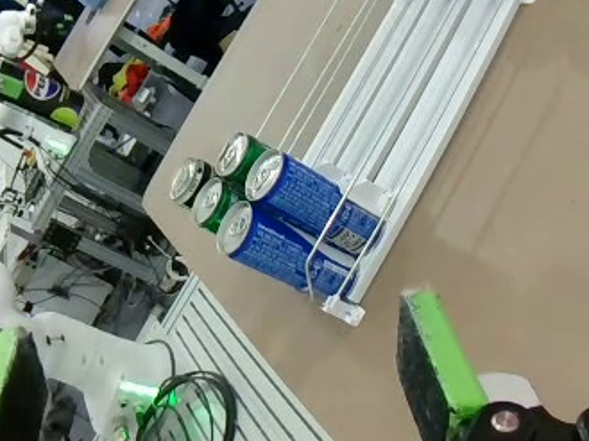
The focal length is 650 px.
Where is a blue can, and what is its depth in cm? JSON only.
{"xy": [290, 189], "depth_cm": 56.3}
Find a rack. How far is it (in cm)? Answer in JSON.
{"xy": [398, 99], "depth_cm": 70.6}
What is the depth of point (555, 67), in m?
0.542
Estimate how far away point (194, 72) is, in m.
2.923
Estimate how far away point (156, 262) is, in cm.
289.0
